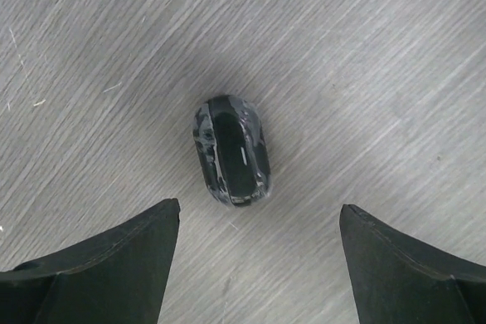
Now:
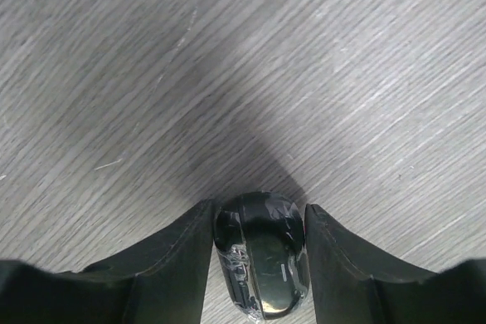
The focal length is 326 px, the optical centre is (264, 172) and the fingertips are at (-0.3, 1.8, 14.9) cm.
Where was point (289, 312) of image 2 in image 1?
[253, 200]
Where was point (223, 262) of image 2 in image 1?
[198, 147]
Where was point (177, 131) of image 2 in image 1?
[157, 58]
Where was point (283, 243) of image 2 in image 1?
[242, 129]
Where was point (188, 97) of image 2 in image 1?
[163, 32]
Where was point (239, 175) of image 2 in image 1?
[206, 91]
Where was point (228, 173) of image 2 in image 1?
[197, 89]
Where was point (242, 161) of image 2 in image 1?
[206, 79]
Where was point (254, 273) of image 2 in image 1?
[220, 155]
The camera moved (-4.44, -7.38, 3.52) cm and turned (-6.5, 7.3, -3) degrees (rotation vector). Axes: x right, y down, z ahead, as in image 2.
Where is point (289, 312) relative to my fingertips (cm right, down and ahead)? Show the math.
Same point in image 1: (253, 200)
Lens distortion: small
Corrected for the turn = (253, 200) rotated by (6.5, -7.3, 3) degrees = (211, 161)
Shift in y = 161 - 312 = -151 px
Pixels from centre = 161 - 172 = -11 px
Depth = (focal length × move down - pixels from centre × move ahead) / shift = (326 × (-7.38) - (-11) × 3.52) / (-151) = (-2405.88 - (-38.72)) / (-151) = -2367.16 / (-151) = 15.7 cm
Right of the camera = (x - centre x) × depth / focal length = (289 - 264) × 15.7 / 326 = 1.2 cm
Down from the camera = (y - centre y) × depth / focal length = (312 - 172) × 15.7 / 326 = 6.7 cm
From the fingertips = (right, down, depth) - fingertips = (1.2, 6.7, 15.7) - (-0.3, 1.8, 14.9) = (1.5, 4.9, 0.8) cm
If I closed now, would that point be between the fingertips? no
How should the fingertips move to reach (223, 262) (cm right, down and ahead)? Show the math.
Same point in image 1: (198, 147)
Lens distortion: small
Corrected for the turn = (198, 147) rotated by (6.5, -7.3, 3) degrees = (154, 103)
Shift in y = 103 - 262 = -159 px
Pixels from centre = 103 - 172 = -69 px
Depth = (focal length × move down - pixels from centre × move ahead) / shift = (326 × (-7.38) - (-69) × 3.52) / (-159) = (-2405.88 - (-242.88)) / (-159) = -2163 / (-159) = 13.6 cm
Right of the camera = (x - centre x) × depth / focal length = (223 - 264) × 13.6 / 326 = -1.7 cm
Down from the camera = (y - centre y) × depth / focal length = (262 - 172) × 13.6 / 326 = 3.8 cm
From the fingertips = (right, down, depth) - fingertips = (-1.7, 3.8, 13.6) - (-0.3, 1.8, 14.9) = (-1.4, 2.0, -1.3) cm
If I closed now, would that point be between the fingertips? yes
